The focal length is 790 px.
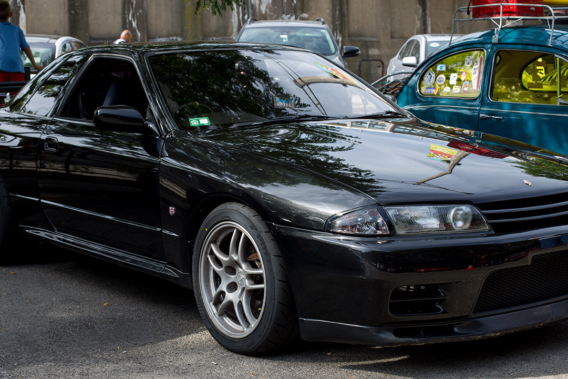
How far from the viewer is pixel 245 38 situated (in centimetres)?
1429

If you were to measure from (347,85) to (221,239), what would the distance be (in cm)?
169

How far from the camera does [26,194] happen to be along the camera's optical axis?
534 centimetres

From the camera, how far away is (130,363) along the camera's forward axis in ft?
12.3

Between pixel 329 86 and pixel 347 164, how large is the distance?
1.39m

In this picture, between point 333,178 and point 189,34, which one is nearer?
point 333,178

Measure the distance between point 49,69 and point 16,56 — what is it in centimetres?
405

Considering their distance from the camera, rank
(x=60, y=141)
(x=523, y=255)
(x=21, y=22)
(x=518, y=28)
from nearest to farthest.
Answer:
1. (x=523, y=255)
2. (x=60, y=141)
3. (x=518, y=28)
4. (x=21, y=22)

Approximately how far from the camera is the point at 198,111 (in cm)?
442

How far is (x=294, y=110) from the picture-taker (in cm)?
463

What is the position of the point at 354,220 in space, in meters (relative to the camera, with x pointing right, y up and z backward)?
(0.30, -0.13, -3.32)

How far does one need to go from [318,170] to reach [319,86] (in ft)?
4.66

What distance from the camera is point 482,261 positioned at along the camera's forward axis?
3.29 m

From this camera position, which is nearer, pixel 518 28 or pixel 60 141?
pixel 60 141

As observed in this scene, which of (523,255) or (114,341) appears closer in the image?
(523,255)

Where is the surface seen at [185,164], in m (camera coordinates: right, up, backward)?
(-0.50, 0.13, -4.06)

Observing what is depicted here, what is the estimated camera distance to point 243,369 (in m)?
3.61

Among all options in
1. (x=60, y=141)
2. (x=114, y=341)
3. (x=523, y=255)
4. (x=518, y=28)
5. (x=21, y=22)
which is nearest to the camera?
(x=523, y=255)

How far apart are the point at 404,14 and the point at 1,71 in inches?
777

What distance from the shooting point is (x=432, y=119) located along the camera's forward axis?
23.6ft

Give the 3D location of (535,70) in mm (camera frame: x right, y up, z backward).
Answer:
(2120, 1004, -6657)

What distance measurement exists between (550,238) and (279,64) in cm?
217

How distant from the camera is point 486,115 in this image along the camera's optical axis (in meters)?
6.75
